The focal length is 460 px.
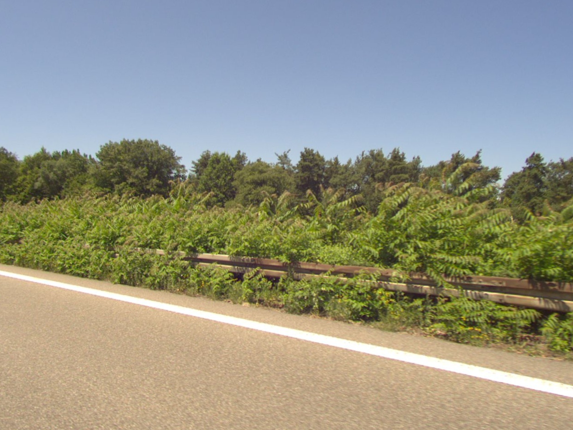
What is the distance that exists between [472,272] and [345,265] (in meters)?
1.73

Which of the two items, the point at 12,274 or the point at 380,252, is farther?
the point at 12,274

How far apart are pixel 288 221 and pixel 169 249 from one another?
9.06ft

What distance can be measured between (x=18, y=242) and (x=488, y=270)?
45.0 ft

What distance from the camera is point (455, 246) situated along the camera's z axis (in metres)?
6.32

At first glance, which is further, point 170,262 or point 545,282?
point 170,262

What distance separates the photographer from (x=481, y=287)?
588 centimetres

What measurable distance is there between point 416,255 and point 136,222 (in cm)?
706

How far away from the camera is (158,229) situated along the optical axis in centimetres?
1013

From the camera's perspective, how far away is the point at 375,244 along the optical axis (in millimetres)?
7613

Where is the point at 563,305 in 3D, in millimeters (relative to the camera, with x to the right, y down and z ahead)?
(3028, 965, 5305)

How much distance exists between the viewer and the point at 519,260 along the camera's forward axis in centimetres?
599

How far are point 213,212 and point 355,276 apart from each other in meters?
4.90

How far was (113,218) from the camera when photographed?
41.4 ft

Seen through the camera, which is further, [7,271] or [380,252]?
[7,271]

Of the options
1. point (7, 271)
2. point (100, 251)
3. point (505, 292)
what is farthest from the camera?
point (7, 271)

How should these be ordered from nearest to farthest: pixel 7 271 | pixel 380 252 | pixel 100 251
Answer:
pixel 380 252 → pixel 100 251 → pixel 7 271

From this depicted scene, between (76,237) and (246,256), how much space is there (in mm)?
6139

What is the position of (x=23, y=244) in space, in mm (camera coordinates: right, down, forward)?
(-7508, 836, 12546)

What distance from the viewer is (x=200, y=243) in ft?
30.1

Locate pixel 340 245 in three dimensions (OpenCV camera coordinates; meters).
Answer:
(0.90, 0.50, 7.90)

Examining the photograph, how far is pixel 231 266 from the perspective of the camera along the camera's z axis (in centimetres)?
839

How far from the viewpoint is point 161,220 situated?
10.6 meters
